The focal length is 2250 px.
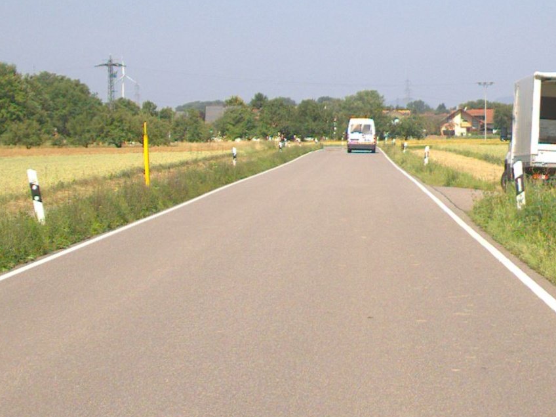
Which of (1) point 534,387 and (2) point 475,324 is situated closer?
(1) point 534,387

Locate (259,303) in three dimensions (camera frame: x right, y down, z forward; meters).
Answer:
(-0.15, 0.79, 18.82)

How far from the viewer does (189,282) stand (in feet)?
71.4

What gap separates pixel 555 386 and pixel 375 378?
105 cm

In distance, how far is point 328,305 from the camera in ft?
60.5

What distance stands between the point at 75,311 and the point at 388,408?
7058 mm

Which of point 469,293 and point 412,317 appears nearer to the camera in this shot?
point 412,317

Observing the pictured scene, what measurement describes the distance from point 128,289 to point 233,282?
1053mm

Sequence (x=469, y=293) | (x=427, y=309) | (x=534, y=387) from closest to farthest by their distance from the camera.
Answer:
(x=534, y=387) < (x=427, y=309) < (x=469, y=293)

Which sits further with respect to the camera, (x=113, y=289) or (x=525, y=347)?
(x=113, y=289)

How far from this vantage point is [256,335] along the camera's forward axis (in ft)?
52.4

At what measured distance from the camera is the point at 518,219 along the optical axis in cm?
3190

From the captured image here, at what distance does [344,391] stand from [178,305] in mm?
6576

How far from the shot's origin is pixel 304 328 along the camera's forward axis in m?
16.5

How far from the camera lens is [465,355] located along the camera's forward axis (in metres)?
14.5

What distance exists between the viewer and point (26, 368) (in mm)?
14317

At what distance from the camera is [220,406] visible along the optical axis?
1194cm

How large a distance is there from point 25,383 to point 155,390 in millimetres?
988

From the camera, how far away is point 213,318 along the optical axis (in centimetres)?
1746

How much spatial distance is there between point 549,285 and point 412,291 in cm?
172

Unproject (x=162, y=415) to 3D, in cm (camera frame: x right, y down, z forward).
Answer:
(-59, 106, 1164)

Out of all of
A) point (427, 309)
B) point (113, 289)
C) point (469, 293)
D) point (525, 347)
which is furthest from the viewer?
point (113, 289)

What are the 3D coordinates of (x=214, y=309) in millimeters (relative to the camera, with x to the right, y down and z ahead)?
(-515, 811, 18153)
